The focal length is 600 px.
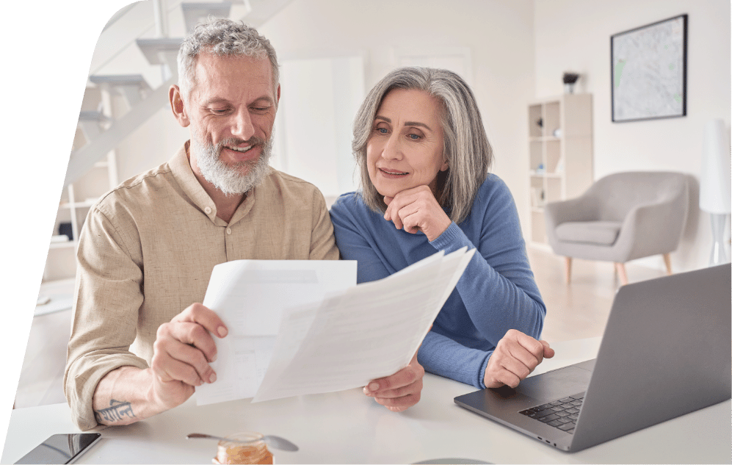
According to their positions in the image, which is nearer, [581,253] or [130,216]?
[130,216]

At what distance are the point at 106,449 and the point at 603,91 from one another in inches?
244

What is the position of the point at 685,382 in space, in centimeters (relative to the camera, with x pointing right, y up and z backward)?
(48, -22, -90)

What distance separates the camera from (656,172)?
5.14 meters

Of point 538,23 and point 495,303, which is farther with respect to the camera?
point 538,23

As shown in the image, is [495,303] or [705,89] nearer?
[495,303]

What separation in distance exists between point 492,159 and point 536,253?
538 cm

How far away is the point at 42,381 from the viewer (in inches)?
125

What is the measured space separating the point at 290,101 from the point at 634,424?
6.34m

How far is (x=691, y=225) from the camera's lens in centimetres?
498

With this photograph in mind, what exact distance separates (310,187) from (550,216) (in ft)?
13.6

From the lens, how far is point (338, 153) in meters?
6.98

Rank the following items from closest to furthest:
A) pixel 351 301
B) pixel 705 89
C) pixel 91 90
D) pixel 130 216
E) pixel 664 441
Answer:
pixel 351 301
pixel 664 441
pixel 130 216
pixel 705 89
pixel 91 90

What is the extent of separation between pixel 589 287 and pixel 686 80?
1892 mm

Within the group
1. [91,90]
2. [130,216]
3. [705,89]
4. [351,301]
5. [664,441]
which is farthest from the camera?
[91,90]

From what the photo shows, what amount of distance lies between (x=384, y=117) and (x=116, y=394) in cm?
85

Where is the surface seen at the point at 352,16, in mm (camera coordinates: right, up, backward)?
(-162, 2505, -7004)

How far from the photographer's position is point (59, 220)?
247 inches

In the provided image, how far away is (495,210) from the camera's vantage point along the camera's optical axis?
4.95ft

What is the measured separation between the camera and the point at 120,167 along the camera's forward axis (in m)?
6.47

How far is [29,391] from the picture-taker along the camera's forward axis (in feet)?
9.95

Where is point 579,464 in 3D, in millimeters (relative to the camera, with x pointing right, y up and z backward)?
(278, -302, -786)

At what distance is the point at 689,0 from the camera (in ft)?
16.0
